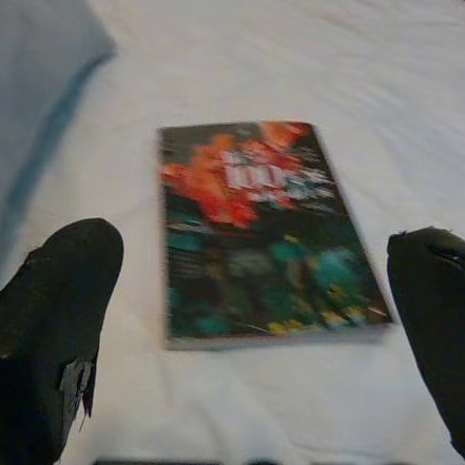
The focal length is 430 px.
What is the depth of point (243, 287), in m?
0.271
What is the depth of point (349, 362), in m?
0.255
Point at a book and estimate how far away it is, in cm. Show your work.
Pixel: (268, 267)
Edge pixels: (165, 239), (353, 227)
Span in pixels = sqrt((353 - 165)^2 + (239 - 227)^2) = 188 px
True span ≈ 13.5 cm
Depth = focal length * true span / span in pixels = 430 * 13.5 / 188 = 30.9 cm
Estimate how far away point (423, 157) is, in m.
0.397
